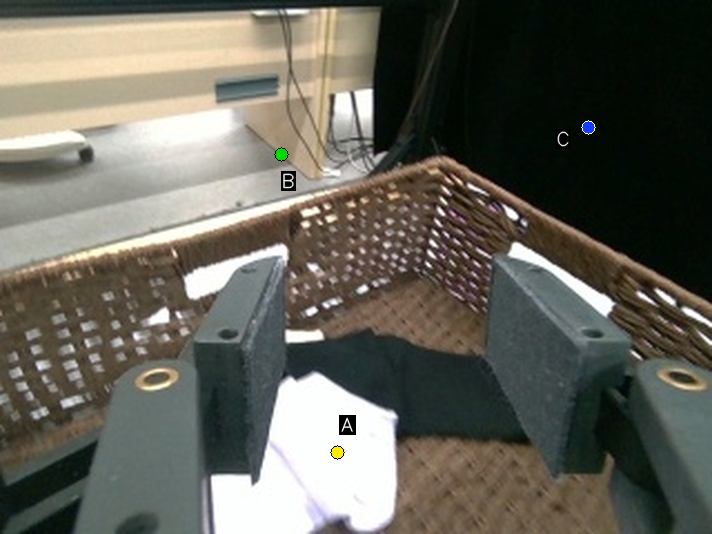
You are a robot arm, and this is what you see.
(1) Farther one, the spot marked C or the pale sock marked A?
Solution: the spot marked C
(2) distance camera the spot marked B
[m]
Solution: 2.01 meters
